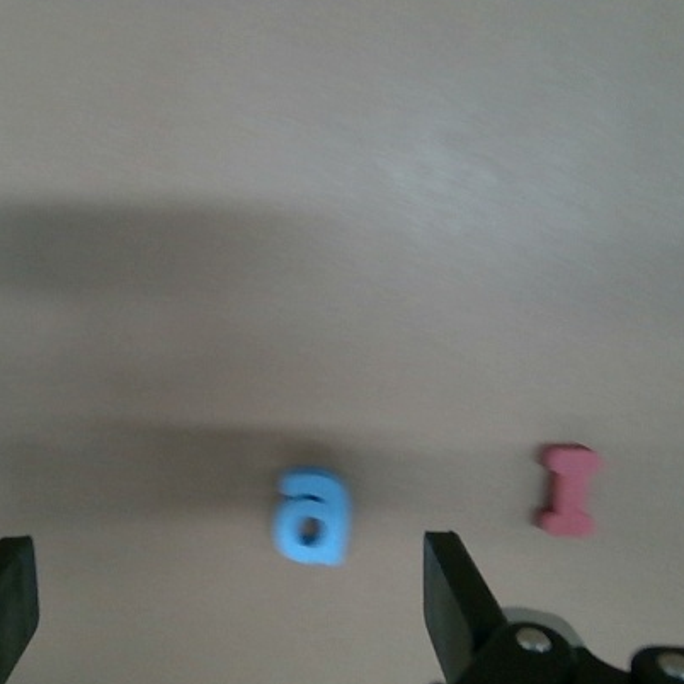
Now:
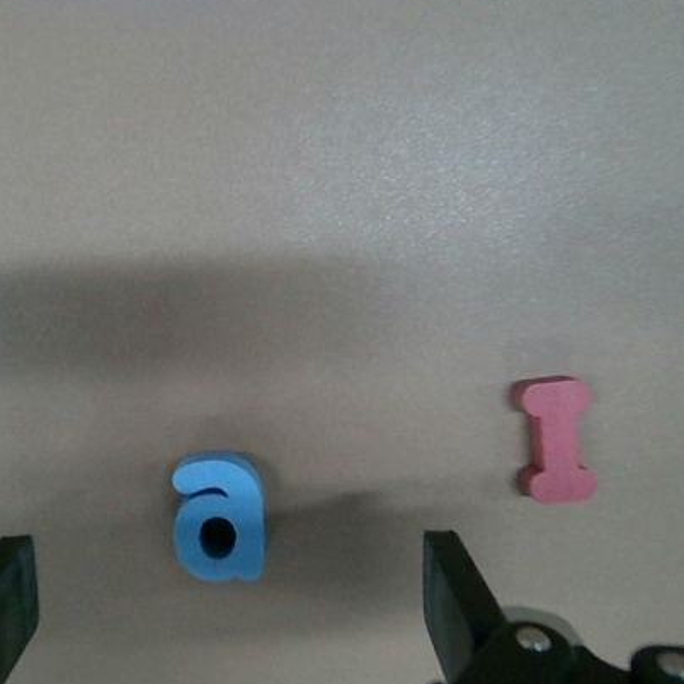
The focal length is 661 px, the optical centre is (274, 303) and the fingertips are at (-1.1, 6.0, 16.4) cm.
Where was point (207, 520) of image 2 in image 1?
[305, 518]
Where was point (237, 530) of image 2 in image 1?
[328, 527]
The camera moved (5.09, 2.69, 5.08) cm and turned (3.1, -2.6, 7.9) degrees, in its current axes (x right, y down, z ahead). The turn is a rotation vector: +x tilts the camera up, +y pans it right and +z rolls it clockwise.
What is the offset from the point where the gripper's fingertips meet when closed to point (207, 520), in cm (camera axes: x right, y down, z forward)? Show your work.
In image 1: (305, 518)
Lens distortion: small
Without the rotation = (305, 518) rotated by (-3.1, 2.6, -7.9) degrees = (368, 551)
Shift in x = 368 - 207 = 161 px
Pixels from centre = 368 - 274 = 94 px
Depth = (focal length * move right - pixels from centre * move ahead) / shift = (661 * 5.09 - 94 * 5.08) / 161 = (3364.49 - 477.52) / 161 = 2886.97 / 161 = 17.9 cm
Right of the camera = (x - centre x) * depth / focal length = (207 - 274) * 17.9 / 661 = -1.8 cm
Down from the camera = (y - centre y) * depth / focal length = (520 - 303) * 17.9 / 661 = 5.9 cm
From the fingertips = (right, down, depth) - fingertips = (-1.8, 5.9, 17.9) - (-1.1, 6.0, 16.4) = (-0.7, -0.1, 1.5) cm
Would closing now pinch that exact spot? no
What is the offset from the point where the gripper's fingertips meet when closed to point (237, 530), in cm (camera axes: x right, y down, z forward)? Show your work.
In image 1: (328, 527)
Lens distortion: small
Without the rotation = (328, 527) rotated by (-3.1, 2.6, -7.9) degrees = (393, 557)
Shift in x = 393 - 237 = 156 px
Pixels from centre = 393 - 274 = 119 px
Depth = (focal length * move right - pixels from centre * move ahead) / shift = (661 * 5.09 - 119 * 5.08) / 156 = (3364.49 - 604.52) / 156 = 2759.97 / 156 = 17.7 cm
Right of the camera = (x - centre x) * depth / focal length = (237 - 274) * 17.7 / 661 = -1.0 cm
Down from the camera = (y - centre y) * depth / focal length = (530 - 303) * 17.7 / 661 = 6.1 cm
From the fingertips = (right, down, depth) - fingertips = (-1.0, 6.1, 17.7) - (-1.1, 6.0, 16.4) = (0.1, 0.1, 1.3) cm
Would closing now pinch that exact spot? maybe
